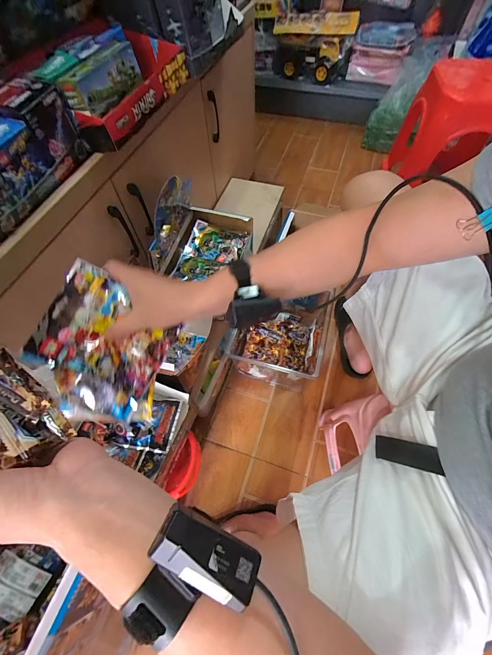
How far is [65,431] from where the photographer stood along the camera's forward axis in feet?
0.845

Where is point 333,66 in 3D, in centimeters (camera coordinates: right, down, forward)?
(45.7, -135.7, 150.0)

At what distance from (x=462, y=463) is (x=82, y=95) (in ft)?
2.198

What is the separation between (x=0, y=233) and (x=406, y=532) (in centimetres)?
61.5

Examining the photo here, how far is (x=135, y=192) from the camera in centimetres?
57.2

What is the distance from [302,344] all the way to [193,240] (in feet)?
1.490

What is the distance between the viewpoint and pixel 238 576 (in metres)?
0.182

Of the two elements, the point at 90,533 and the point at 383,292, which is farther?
the point at 383,292

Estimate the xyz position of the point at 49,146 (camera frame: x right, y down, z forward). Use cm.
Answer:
(-28.5, -26.2, 41.7)

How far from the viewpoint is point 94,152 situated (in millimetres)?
482

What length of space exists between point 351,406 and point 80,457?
568 millimetres

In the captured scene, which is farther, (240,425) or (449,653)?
(240,425)

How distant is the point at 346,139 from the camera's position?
157.8cm

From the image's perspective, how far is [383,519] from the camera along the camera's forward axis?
328mm

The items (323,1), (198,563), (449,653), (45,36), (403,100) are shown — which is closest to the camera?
(198,563)

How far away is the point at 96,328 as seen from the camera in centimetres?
38.1

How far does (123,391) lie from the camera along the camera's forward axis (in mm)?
398

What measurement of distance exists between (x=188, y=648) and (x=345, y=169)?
65.38 inches

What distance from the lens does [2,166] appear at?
0.364 metres

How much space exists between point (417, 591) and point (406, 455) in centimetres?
14.0

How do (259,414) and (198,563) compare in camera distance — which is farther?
(259,414)

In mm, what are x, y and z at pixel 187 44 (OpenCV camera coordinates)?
(-116, -563, 572)

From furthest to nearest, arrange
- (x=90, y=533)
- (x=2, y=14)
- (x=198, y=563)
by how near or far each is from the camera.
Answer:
(x=2, y=14), (x=90, y=533), (x=198, y=563)
